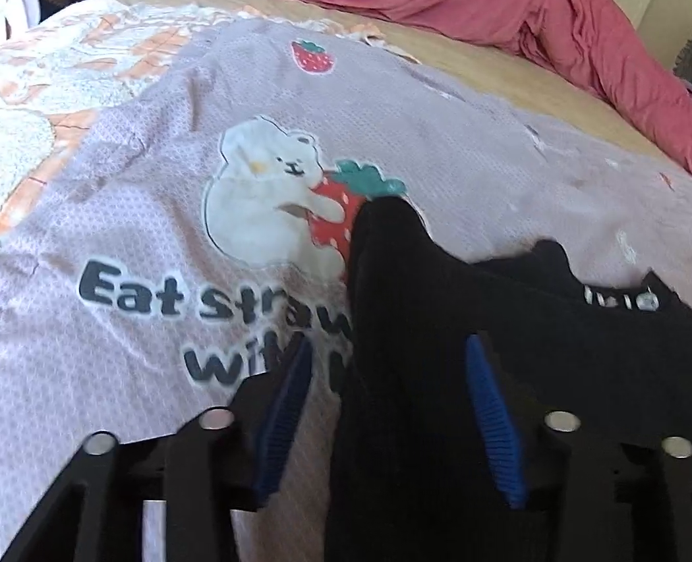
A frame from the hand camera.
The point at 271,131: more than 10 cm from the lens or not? yes
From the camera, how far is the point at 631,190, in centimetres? 42.8 cm
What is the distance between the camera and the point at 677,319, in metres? 0.255 m
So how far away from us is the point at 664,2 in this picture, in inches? 61.1 in
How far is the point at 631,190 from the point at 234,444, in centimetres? 55.1 cm
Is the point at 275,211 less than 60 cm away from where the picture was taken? yes
